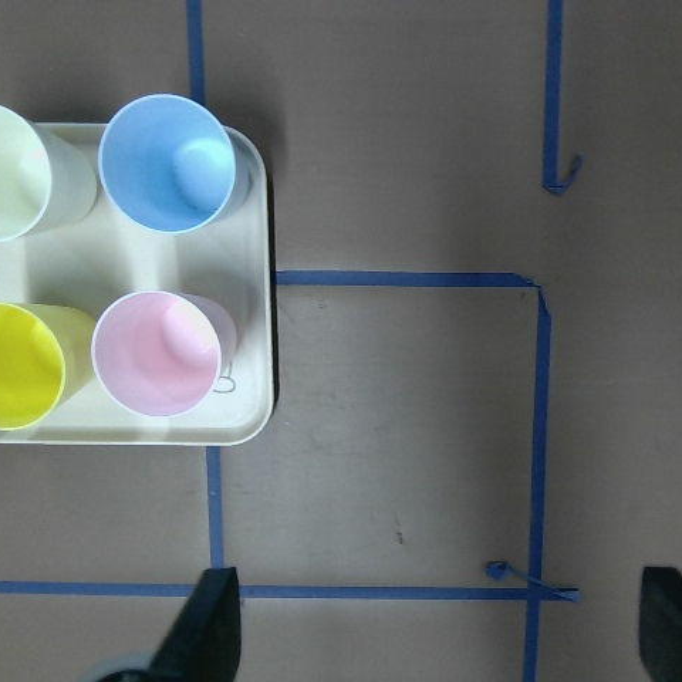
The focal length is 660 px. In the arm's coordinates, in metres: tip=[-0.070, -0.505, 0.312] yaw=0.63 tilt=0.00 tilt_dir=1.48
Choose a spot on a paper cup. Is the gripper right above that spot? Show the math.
Paper cup: at (13, 358)
Spot straight below the gripper: (413, 375)
Gap right in the picture ≈ -0.269 m
Gap up in the picture ≈ 0.023 m
Picture right, in the arm's axes = (cos(yaw), sin(yaw)) = (cos(0.63), sin(0.63)) = (0.808, 0.589)
Picture up, in the arm's axes = (-sin(yaw), cos(yaw)) = (-0.589, 0.808)
Move = gap right × picture right + gap up × picture up = -0.269 × (0.808, 0.589) + 0.023 × (-0.589, 0.808) = (-0.231, -0.140) m
New position = tip + move = (-0.070, -0.505) + (-0.231, -0.140) = (-0.301, -0.645) m
Length of the move = √((-0.231)² + (-0.140)²) = 0.270 m
Lined up (within 0.02 m)? 0.270 ≥ 0.02, so no
